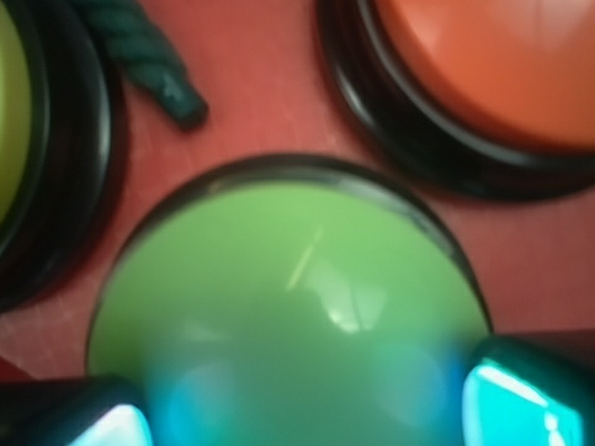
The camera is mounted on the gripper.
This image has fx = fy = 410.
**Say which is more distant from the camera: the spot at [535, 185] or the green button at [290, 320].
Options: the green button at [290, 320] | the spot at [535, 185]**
the spot at [535, 185]

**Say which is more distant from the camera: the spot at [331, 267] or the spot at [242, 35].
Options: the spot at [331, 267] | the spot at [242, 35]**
the spot at [242, 35]

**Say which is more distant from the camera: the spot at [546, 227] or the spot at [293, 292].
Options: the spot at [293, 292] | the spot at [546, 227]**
the spot at [546, 227]

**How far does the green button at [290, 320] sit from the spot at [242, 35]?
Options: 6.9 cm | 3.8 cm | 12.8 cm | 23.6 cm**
6.9 cm

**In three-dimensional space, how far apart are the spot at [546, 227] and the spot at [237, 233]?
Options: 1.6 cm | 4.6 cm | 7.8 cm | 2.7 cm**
7.8 cm

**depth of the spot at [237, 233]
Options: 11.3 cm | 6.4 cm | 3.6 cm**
6.4 cm

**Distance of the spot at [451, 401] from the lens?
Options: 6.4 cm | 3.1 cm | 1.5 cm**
6.4 cm

